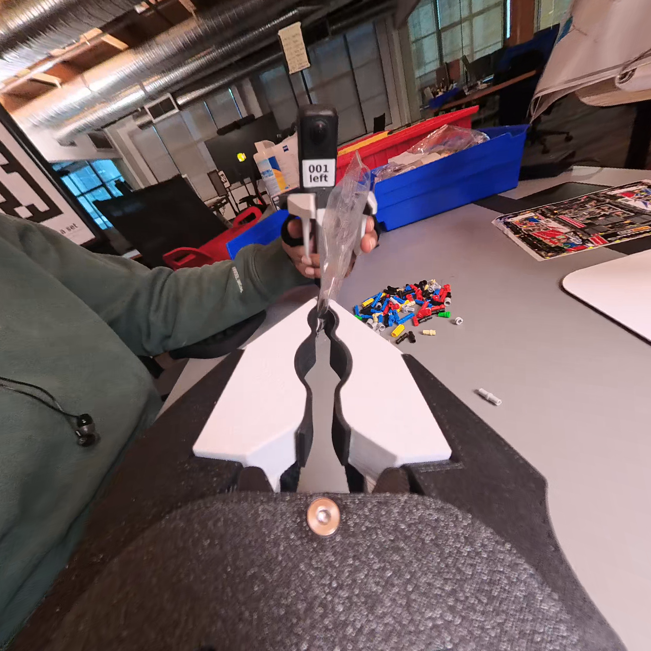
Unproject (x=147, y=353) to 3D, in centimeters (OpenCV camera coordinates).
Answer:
(-28.3, 4.4, 43.4)

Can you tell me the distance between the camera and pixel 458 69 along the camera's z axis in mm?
4386

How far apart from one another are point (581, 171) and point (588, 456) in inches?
22.96

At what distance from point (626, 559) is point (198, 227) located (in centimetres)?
144.4

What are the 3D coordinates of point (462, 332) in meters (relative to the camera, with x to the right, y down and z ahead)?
(0.138, 0.007, 0.275)

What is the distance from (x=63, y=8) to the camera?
252.8 cm

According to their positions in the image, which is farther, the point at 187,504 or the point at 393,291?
the point at 393,291

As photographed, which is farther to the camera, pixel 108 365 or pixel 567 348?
pixel 108 365

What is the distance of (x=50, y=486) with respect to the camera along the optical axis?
0.23 m

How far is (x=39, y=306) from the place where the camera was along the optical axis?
11.11 inches

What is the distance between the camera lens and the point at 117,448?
0.28 metres

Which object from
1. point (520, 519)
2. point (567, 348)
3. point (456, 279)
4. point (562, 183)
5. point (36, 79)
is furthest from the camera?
point (36, 79)

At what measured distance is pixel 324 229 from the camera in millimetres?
133

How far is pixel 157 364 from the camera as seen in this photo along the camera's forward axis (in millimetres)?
498

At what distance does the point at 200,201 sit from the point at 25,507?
1.37 meters

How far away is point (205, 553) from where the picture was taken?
0.04 metres

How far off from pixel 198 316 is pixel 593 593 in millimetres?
443
